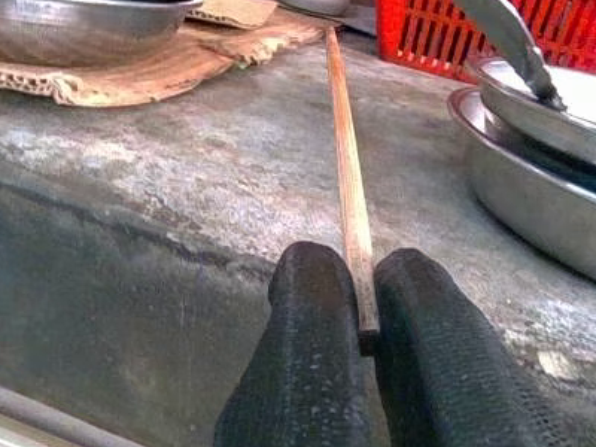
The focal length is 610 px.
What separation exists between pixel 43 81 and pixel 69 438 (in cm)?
11.4

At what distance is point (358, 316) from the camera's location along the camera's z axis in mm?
89

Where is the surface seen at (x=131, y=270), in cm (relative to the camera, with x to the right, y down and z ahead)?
(-4.4, 1.2, 16.0)

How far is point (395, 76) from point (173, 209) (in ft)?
0.897

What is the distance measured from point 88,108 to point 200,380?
0.112 meters

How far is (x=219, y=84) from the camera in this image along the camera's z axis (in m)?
0.292

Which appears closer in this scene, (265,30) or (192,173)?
(192,173)

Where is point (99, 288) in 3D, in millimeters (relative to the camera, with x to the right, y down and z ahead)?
(-54, 18, 165)

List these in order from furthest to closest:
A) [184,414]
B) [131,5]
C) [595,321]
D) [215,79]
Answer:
[215,79] → [131,5] → [184,414] → [595,321]

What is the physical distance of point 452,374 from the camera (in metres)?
0.064

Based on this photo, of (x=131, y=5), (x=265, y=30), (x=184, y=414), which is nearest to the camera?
(x=184, y=414)

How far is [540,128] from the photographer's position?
17.4 centimetres

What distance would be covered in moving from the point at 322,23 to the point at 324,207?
0.370 m

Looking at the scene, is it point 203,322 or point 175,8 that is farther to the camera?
point 175,8

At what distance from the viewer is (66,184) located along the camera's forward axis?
165 mm

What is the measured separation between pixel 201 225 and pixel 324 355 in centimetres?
9.8

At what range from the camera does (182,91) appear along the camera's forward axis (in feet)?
0.837

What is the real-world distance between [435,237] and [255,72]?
0.606ft

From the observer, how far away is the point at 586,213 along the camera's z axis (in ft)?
0.539

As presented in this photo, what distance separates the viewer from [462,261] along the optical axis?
0.169 metres

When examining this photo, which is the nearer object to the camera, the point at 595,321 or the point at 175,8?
the point at 595,321

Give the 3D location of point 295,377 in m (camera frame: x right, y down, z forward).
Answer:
(0.000, 0.016, 0.063)

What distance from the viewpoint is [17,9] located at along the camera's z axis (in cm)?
20.1
